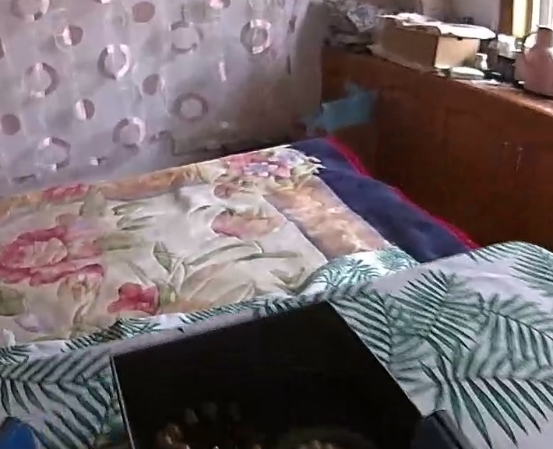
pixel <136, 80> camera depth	188 centimeters.
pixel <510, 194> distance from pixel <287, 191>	75 centimeters.
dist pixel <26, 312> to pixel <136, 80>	135 centimeters.
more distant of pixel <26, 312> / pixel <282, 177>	Pixel <282, 177>.
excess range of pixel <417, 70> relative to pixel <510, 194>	25 centimeters.
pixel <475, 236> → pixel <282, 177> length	75 centimeters.
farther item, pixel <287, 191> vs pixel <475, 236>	Pixel <475, 236>.
